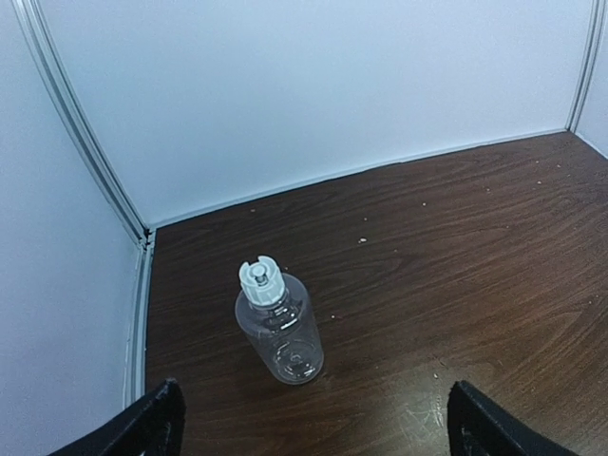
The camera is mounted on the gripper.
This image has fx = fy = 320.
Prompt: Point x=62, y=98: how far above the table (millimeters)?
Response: It's 306 mm up.

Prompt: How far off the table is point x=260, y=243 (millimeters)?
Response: It's 0 mm up.

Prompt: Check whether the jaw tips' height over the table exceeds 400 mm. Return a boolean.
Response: false

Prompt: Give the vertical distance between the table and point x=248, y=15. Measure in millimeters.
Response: It's 326 mm up.

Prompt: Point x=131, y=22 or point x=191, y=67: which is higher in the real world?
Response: It's point x=131, y=22.

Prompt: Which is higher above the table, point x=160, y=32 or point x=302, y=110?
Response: Point x=160, y=32 is higher.

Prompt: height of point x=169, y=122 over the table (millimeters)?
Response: It's 186 mm up.

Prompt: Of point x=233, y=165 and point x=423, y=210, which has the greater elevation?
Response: Point x=233, y=165 is higher.

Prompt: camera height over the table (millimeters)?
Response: It's 369 mm up.

